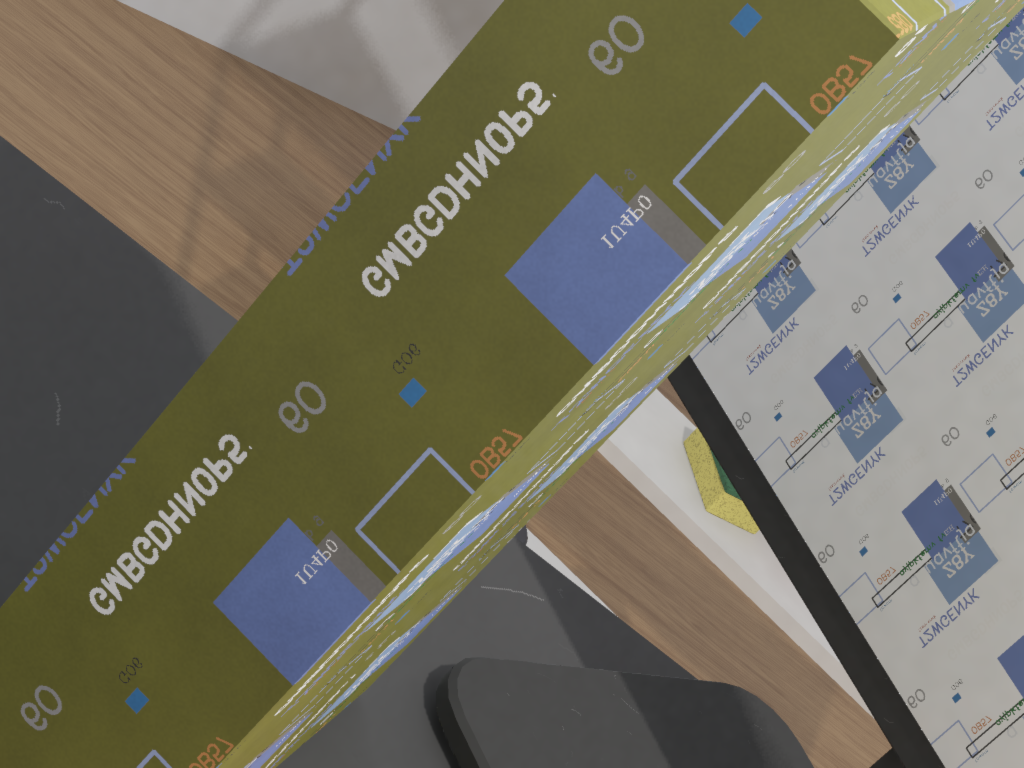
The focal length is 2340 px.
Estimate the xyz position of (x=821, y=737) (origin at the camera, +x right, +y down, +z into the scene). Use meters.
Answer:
(0.382, 0.436, 2.884)

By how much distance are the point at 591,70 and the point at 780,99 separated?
0.109ft

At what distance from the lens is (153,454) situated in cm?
44.7

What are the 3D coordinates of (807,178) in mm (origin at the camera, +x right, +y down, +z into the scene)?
(57, -40, 455)

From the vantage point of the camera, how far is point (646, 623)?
2801 millimetres

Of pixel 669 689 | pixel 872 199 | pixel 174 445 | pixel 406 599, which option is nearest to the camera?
pixel 174 445

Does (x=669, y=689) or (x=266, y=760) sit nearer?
(x=266, y=760)

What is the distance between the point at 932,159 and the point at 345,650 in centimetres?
29.4

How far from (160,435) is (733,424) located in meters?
0.32

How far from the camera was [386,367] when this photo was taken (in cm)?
42.4

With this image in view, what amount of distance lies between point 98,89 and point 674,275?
2534 mm

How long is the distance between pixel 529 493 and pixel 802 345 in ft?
0.64

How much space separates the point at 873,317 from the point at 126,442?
8.92 inches

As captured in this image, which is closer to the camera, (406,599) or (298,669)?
(298,669)

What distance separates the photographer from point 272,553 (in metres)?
0.44

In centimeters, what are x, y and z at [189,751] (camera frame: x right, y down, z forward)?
(-6.4, 7.3, 46.1)

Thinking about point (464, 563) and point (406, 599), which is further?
point (464, 563)

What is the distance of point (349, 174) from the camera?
10.290ft

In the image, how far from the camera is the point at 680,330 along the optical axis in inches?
20.26

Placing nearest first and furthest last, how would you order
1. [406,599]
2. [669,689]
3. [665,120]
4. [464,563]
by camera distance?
[665,120] < [406,599] < [464,563] < [669,689]

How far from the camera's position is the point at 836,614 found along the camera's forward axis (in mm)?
697

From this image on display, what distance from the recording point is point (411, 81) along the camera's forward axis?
3.28 metres

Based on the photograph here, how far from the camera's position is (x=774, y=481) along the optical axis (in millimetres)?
720
